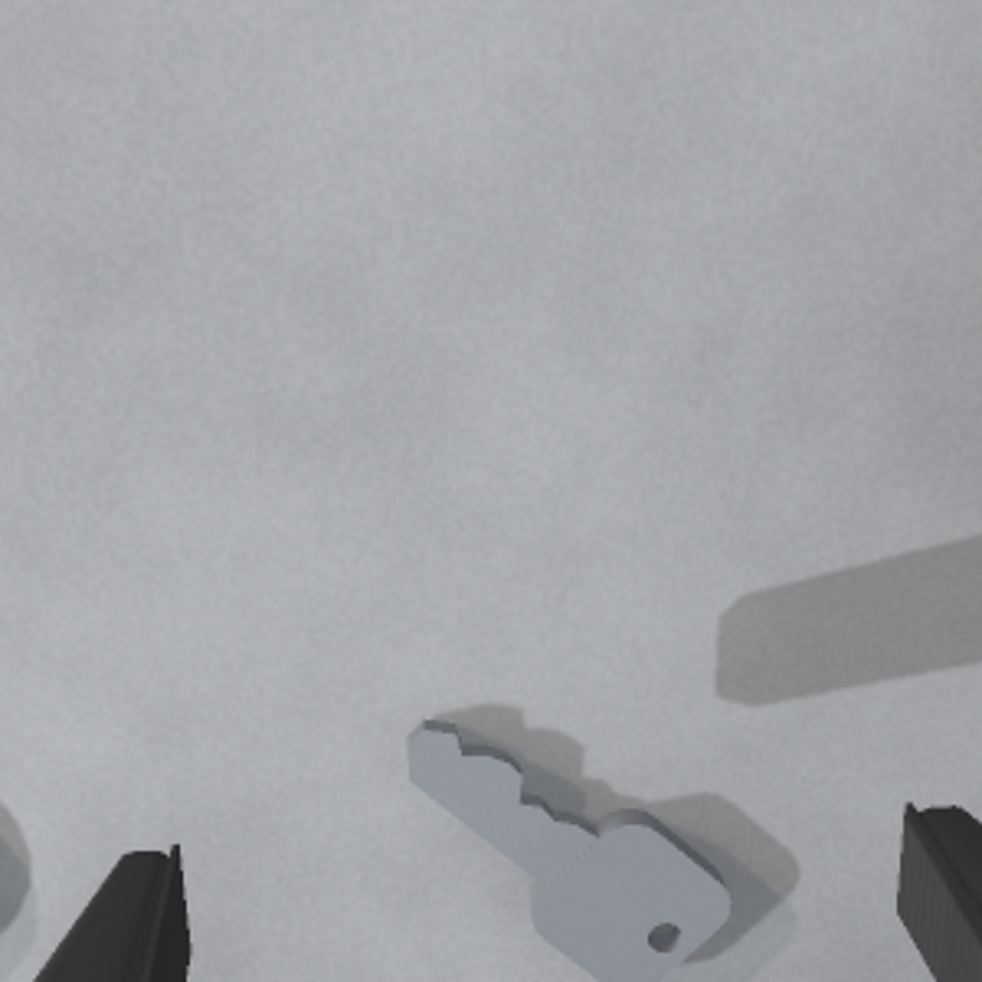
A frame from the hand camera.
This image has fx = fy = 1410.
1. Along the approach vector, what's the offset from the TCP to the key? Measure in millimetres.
19
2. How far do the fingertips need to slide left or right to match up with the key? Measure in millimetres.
right by 7
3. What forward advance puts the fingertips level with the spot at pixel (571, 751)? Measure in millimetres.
23
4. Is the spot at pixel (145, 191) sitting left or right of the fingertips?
left
